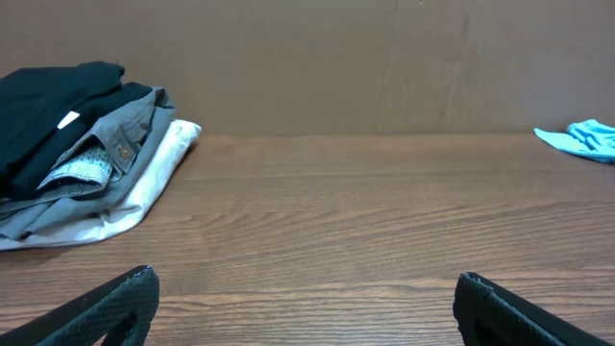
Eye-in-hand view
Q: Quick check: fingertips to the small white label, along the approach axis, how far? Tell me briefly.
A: It's 26.6 cm.
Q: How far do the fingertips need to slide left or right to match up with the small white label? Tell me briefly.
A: Roughly 26.1 cm left for the small white label.
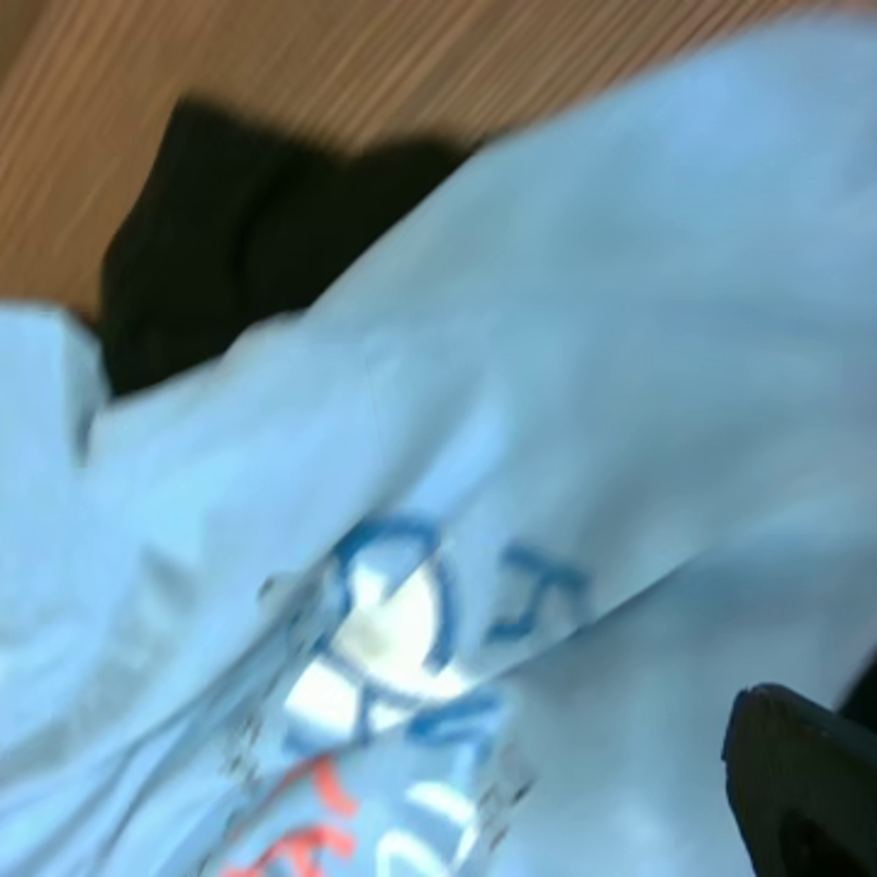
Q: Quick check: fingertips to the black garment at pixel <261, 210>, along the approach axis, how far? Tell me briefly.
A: It's 20.6 cm.
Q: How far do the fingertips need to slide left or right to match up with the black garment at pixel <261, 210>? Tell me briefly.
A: Roughly 3.4 cm left for the black garment at pixel <261, 210>.
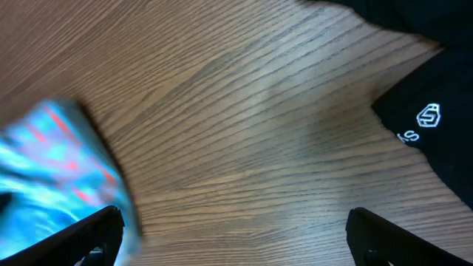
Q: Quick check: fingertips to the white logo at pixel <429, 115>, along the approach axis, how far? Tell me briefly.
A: It's 9.5 cm.
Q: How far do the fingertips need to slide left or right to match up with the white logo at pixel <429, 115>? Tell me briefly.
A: Roughly 14.5 cm right for the white logo at pixel <429, 115>.
